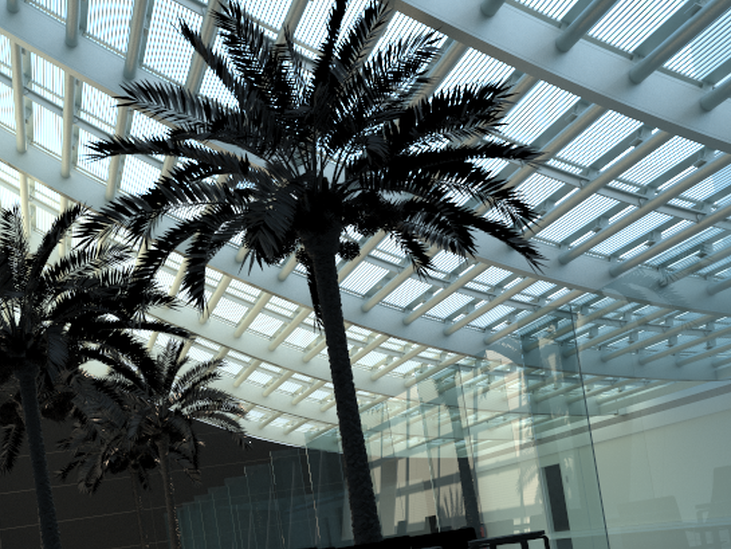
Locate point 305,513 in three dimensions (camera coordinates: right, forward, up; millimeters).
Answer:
(-1077, 20387, -4206)

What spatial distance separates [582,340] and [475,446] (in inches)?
114

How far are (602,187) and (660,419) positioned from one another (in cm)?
902

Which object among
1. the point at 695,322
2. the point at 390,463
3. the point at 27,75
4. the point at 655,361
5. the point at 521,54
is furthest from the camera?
the point at 27,75

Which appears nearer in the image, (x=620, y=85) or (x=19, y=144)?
(x=620, y=85)

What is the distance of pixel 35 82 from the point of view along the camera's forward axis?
21784 millimetres

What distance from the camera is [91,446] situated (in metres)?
29.7

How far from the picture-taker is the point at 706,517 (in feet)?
26.8

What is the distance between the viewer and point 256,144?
12.4 meters

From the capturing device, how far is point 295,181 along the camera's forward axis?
11.9 meters

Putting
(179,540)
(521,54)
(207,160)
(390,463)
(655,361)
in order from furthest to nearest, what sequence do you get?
(179,540), (390,463), (521,54), (207,160), (655,361)

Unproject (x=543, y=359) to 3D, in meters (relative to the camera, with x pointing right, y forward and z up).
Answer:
(1.51, 9.86, -0.71)

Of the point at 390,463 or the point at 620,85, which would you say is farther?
the point at 390,463

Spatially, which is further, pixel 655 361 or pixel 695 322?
pixel 655 361

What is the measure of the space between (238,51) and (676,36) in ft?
15.4

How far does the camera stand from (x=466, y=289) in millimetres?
23023

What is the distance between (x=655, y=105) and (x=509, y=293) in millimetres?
8507

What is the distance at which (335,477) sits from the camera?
58.4 feet

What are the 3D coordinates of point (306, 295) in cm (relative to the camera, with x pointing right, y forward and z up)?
(-125, 2521, -48)

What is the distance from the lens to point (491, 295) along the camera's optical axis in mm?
23114

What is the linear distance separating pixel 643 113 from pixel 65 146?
12.5 metres

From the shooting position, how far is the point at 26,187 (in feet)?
86.6

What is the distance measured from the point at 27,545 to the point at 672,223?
2888 centimetres
